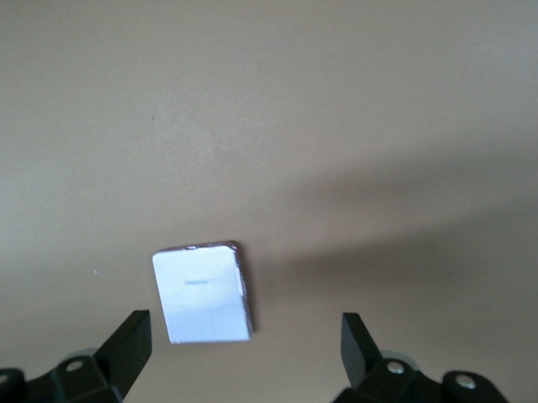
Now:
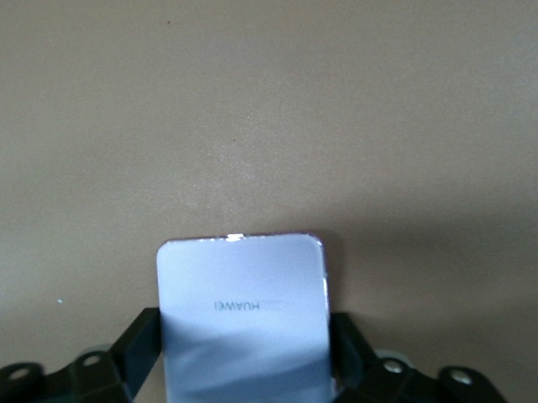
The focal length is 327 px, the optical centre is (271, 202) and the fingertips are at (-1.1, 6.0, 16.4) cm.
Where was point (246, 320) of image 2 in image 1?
[202, 290]
